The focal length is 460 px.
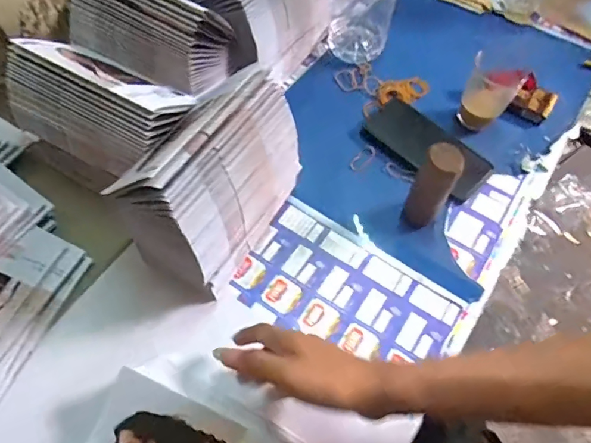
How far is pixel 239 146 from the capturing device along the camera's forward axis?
0.428m

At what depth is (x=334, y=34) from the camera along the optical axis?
2.317 feet

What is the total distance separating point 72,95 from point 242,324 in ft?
0.953

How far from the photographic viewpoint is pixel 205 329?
18.68 inches

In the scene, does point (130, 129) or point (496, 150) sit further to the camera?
point (496, 150)

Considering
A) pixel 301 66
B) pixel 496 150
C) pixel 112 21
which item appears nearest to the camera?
pixel 112 21

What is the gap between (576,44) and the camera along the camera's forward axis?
2.346 ft

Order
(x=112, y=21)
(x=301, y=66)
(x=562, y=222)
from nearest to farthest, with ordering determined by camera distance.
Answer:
(x=112, y=21) < (x=301, y=66) < (x=562, y=222)

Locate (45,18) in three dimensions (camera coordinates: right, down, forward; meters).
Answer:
(-0.342, -0.278, 0.630)

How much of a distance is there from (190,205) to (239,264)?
141 millimetres

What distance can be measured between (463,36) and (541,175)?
0.289 meters

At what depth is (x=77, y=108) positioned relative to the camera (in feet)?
1.549

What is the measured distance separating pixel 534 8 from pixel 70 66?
2.383ft

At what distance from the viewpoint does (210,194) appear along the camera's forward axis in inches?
16.04

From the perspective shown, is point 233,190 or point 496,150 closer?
point 233,190

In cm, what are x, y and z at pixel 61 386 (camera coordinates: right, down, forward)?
(-23.2, 16.4, 45.6)

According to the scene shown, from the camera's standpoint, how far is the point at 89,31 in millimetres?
552

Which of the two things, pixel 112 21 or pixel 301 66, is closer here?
pixel 112 21

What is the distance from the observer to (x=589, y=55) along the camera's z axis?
2.320ft

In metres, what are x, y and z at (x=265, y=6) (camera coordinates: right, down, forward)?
(-0.036, -0.255, 0.545)

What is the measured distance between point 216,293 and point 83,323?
5.43 inches

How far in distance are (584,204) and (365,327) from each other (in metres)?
1.313

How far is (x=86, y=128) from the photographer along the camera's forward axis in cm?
47.8
